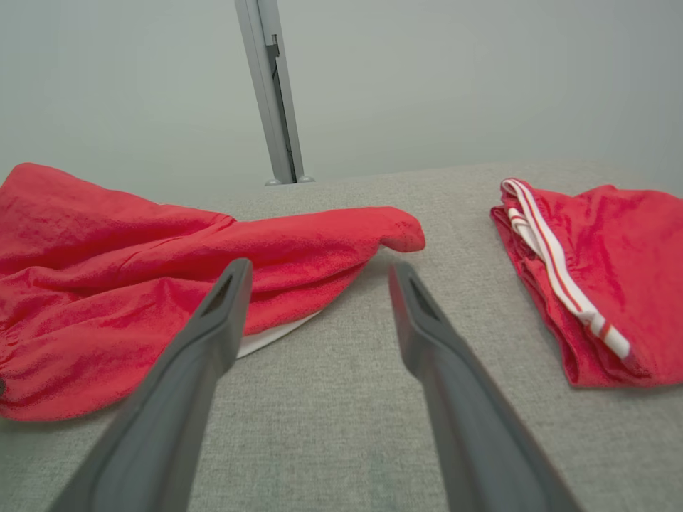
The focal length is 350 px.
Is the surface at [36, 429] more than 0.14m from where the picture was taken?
Yes

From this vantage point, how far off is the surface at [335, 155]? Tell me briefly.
Somewhere near 0.692m.

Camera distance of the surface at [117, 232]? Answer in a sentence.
It's about 0.252m away.

